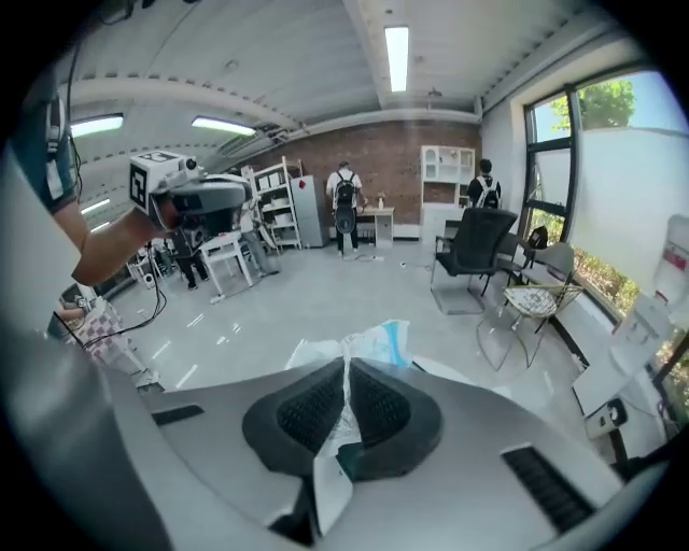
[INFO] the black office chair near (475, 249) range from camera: 126.2 centimeters.
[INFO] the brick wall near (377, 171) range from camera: 360.2 centimeters.
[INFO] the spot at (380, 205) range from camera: 386.7 centimeters.
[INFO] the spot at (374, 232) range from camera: 429.9 centimeters.
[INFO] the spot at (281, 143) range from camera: 371.6 centimeters.
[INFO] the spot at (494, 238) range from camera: 115.0 centimeters.
